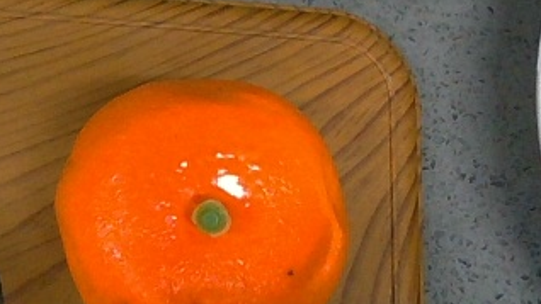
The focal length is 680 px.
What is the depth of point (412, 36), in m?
0.24
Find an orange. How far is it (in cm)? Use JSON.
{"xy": [201, 211], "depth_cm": 14.6}
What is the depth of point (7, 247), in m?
0.20
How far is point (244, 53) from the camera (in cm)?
21.9
